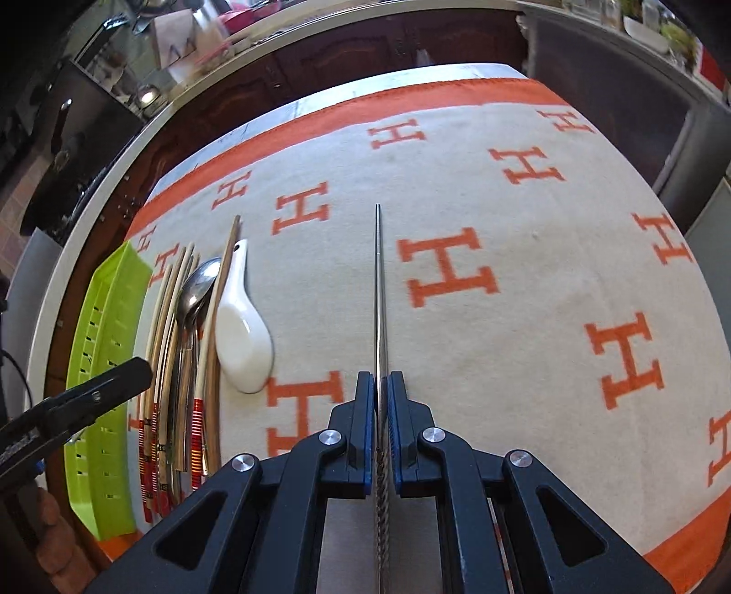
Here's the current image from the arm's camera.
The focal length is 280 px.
- How far is the steel chopstick @ <379, 293> from where the picture was taken? Round it. Don't use digits.
- fifteen centimetres
- For this photo, is the spot at <498, 436> or the spot at <447, 307> closer to the camera?
- the spot at <498, 436>
- Which one is closer to the lens, the spot at <491, 478> or the spot at <490, 286>, in this image?
- the spot at <491, 478>
- Does the spot at <427, 248> or the spot at <564, 122> sit farther from the camera?
- the spot at <564, 122>
- How far away does the spot at <434, 122> sit from the point where this was shot? Round it. Don't use digits.
- twenty-one centimetres
- Distance of the spot at <427, 248> relative to the steel chopstick @ <379, 293>? Round it. Don't use digits.
- four centimetres
